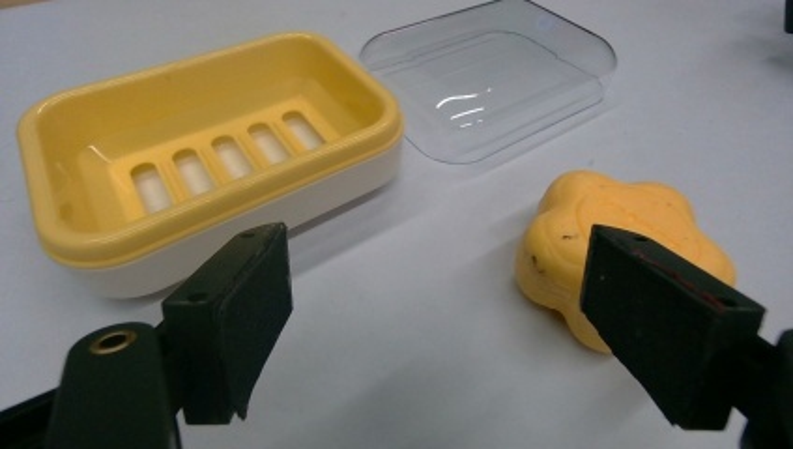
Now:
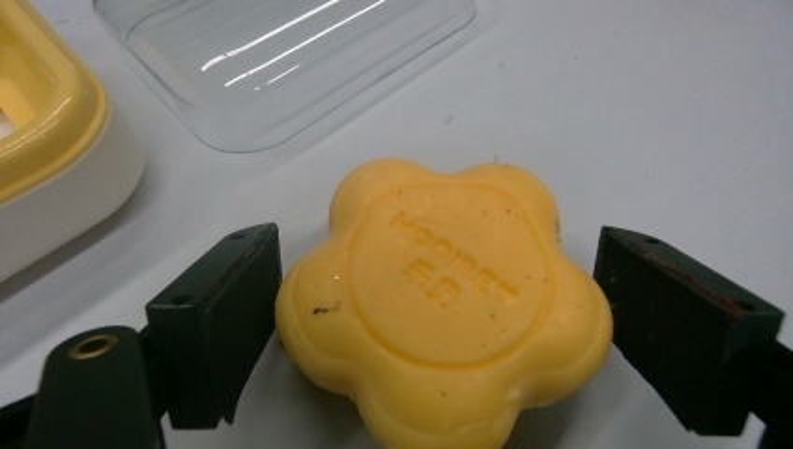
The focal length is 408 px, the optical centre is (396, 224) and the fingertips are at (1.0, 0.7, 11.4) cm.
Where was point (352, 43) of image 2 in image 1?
[524, 104]
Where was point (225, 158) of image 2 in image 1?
[438, 165]
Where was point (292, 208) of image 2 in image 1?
[491, 201]
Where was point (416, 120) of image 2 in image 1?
[568, 161]
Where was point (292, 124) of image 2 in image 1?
[487, 150]
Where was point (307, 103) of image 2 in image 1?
[497, 139]
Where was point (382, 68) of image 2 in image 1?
[541, 123]
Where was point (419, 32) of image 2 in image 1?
[566, 103]
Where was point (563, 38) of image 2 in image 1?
[670, 120]
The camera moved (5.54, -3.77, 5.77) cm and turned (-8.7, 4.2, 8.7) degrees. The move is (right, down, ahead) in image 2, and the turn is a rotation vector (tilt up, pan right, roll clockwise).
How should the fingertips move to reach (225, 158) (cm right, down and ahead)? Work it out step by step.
Same point in image 1: (438, 165)
Lens distortion: small
Corrected for the turn = (438, 165) rotated by (8.7, -4.2, -8.7) degrees = (394, 97)
Parallax in x = 394 - 225 = 169 px
Pixels from centre = 394 - 396 = -2 px
Depth = (focal length · move right - pixels from centre · move ahead) / parallax = (408 · 5.54 - (-2) · 5.77) / 169 = (2260.32 - (-11.54)) / 169 = 2271.86 / 169 = 13.4 cm
Right of the camera = (x - centre x) · depth / focal length = (225 - 396) · 13.4 / 408 = -5.6 cm
Down from the camera = (y - centre y) · depth / focal length = (158 - 224) · 13.4 / 408 = -2.2 cm
From the fingertips = (right, down, depth) - fingertips = (-5.6, -2.2, 13.4) - (1.0, 0.7, 11.4) = (-6.6, -2.9, 2.0) cm
Between the fingers? no
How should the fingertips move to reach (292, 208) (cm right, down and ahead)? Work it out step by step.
Same point in image 1: (491, 201)
Lens distortion: small
Corrected for the turn = (491, 201) rotated by (8.7, -4.2, -8.7) degrees = (452, 127)
Parallax in x = 452 - 292 = 160 px
Pixels from centre = 452 - 396 = 56 px
Depth = (focal length · move right - pixels from centre · move ahead) / parallax = (408 · 5.54 - 56 · 5.77) / 160 = (2260.32 - 323.12) / 160 = 1937.2 / 160 = 12.1 cm
Right of the camera = (x - centre x) · depth / focal length = (292 - 396) · 12.1 / 408 = -3.1 cm
Down from the camera = (y - centre y) · depth / focal length = (208 - 224) · 12.1 / 408 = -0.5 cm
From the fingertips = (right, down, depth) - fingertips = (-3.1, -0.5, 12.1) - (1.0, 0.7, 11.4) = (-4.1, -1.2, 0.7) cm
Between the fingers? maybe
